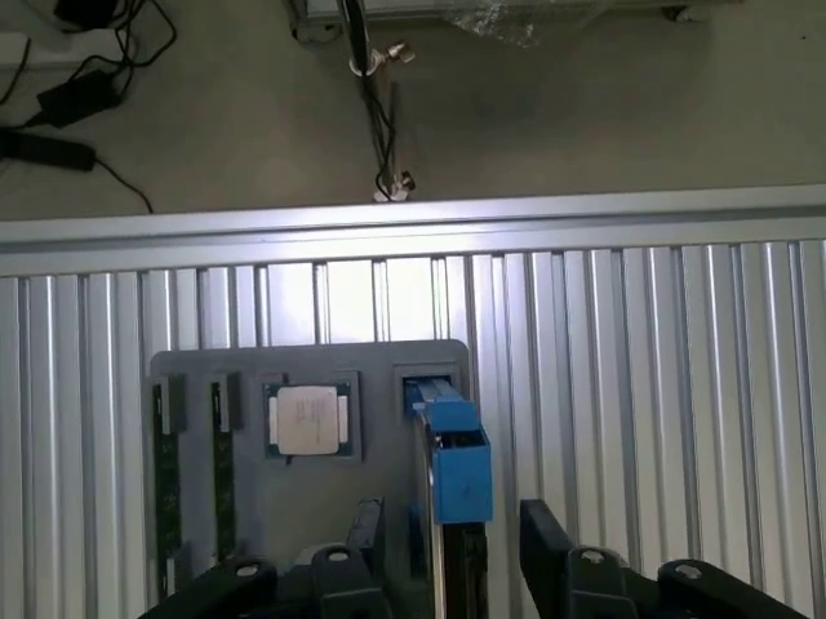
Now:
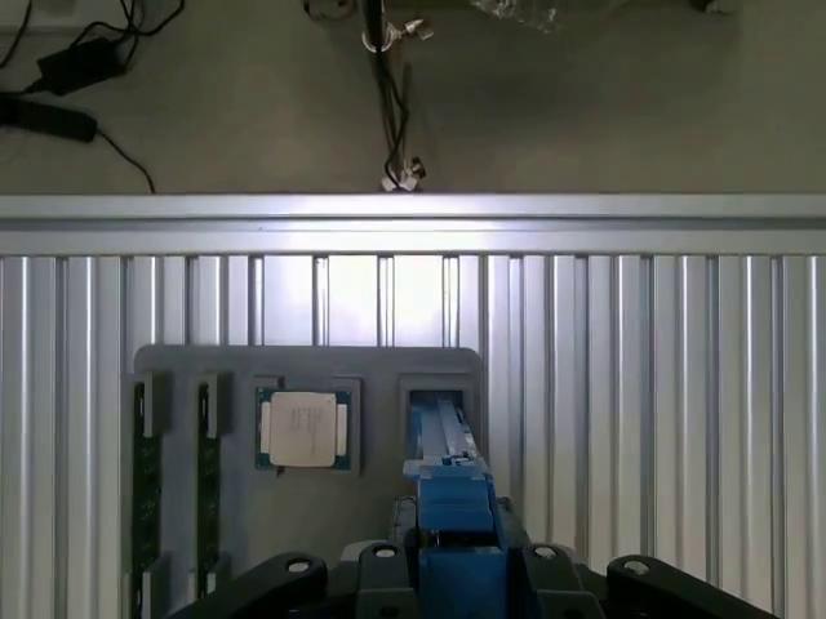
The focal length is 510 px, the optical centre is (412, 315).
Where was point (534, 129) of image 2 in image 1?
[519, 139]
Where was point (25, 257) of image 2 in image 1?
[48, 276]
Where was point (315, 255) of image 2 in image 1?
[314, 263]
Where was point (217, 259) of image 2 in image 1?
[225, 270]
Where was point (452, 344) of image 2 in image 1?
[443, 337]
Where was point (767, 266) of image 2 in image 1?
[726, 253]
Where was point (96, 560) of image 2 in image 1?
[121, 553]
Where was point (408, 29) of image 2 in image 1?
[391, 53]
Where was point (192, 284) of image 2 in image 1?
[203, 294]
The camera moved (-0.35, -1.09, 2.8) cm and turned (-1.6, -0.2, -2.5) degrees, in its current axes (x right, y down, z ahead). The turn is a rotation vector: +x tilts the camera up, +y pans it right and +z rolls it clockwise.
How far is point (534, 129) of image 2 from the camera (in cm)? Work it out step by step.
Same point in image 1: (519, 139)
Lens distortion: small
Corrected for the turn = (519, 139) rotated by (1.6, 0.2, 2.5) degrees = (530, 128)
Parallax in x = 530 - 534 = -4 px, too small to triangulate
Depth by eye ≈ 114.5 cm
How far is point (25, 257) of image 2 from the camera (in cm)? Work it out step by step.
Same point in image 1: (48, 276)
Lens distortion: small
Corrected for the turn = (48, 276) rotated by (1.6, 0.2, 2.5) degrees = (52, 246)
Parallax in x = 52 - 25 = 27 px
Pixels from centre = 52 - 412 = -360 px
Depth = (focal length × move right - pixels from centre × move ahead) / parallax = (510 × (-0.35) - (-360) × 2.8) / 27 = (-178.5 - (-1008)) / 27 = 829.5 / 27 = 30.7 cm
